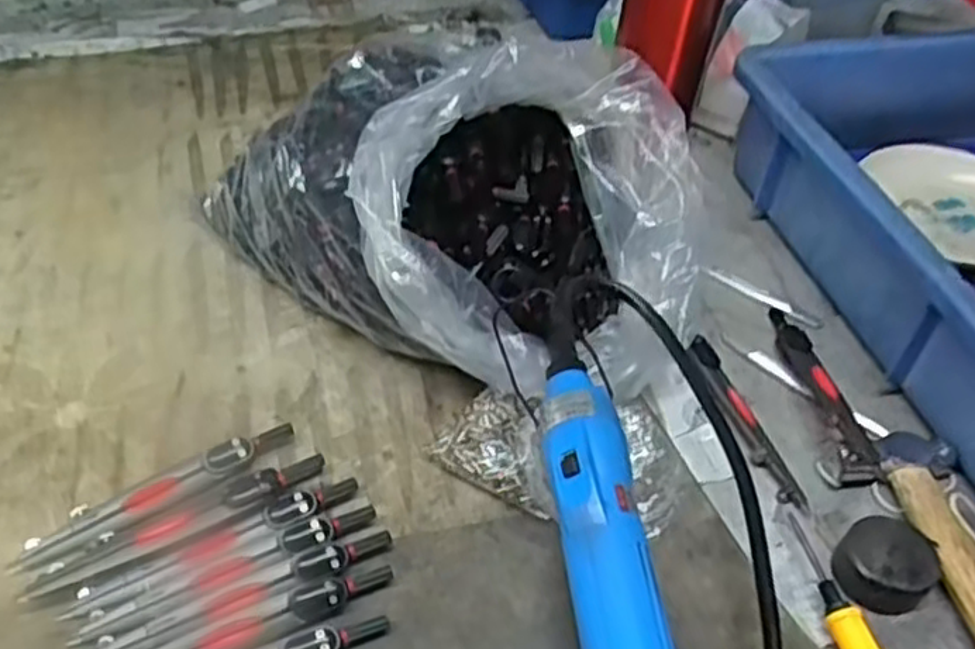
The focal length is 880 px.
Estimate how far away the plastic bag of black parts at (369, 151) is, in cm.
46.0
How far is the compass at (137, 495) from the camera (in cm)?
39.4
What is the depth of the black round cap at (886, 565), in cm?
38.2
